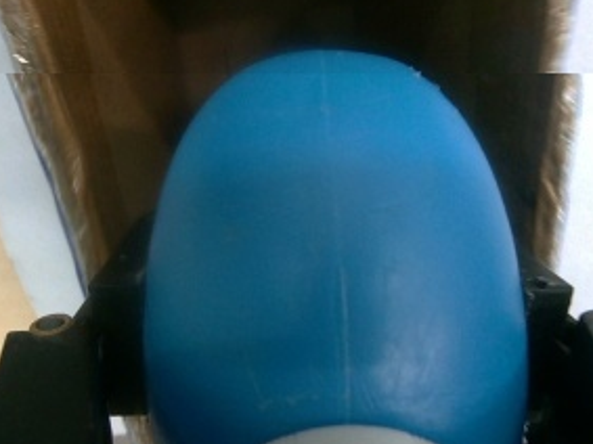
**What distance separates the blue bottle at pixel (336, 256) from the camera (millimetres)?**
About 68 millimetres from the camera.

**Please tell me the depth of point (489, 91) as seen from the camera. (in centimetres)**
9.0 centimetres, roughly.

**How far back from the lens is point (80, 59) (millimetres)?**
The camera is 96 millimetres from point (80, 59).

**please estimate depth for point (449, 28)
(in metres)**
The depth is 0.115 metres.

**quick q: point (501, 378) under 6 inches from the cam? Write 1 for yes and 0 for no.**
1

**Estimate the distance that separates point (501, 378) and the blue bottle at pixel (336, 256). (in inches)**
Around 1.2 inches.

